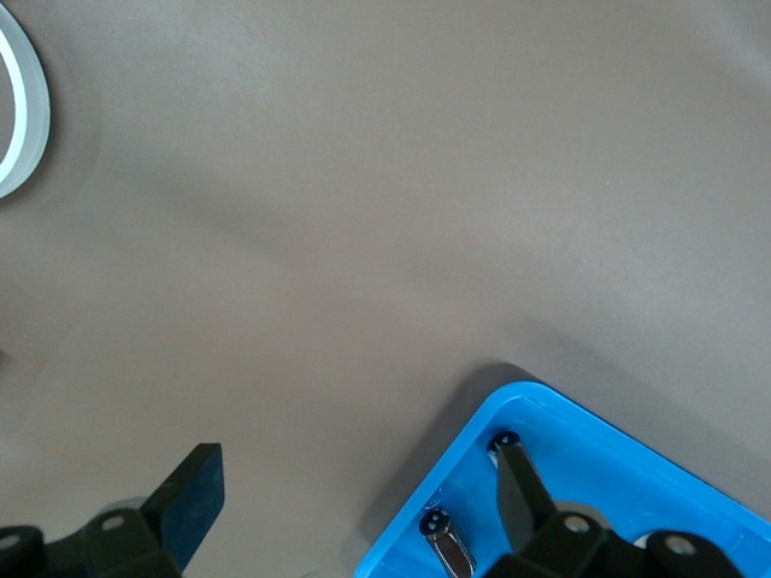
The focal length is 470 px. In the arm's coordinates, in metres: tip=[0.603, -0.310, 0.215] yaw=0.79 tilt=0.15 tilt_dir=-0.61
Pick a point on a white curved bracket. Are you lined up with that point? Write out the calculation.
White curved bracket: pixel (19, 161)
Spot straight below the gripper: (369, 307)
Error right in the image ≈ -0.241 m
Error up in the image ≈ 0.118 m
Image right, in the arm's axes = (cos(yaw), sin(yaw)) = (cos(0.79), sin(0.79)) = (0.704, 0.710)
Image up, in the arm's axes = (-sin(yaw), cos(yaw)) = (-0.710, 0.704)
Move = error right * image right + error up * image up = -0.241 * (0.704, 0.710) + 0.118 * (-0.710, 0.704) = (-0.253, -0.088) m
Target = tip + move = (0.603, -0.310) + (-0.253, -0.088) = (0.350, -0.398) m
Length of the move = sqrt((-0.253)^2 + (-0.088)^2) = 0.268 m
Lined up (within 0.02 m)? 0.268 >= 0.02, so no
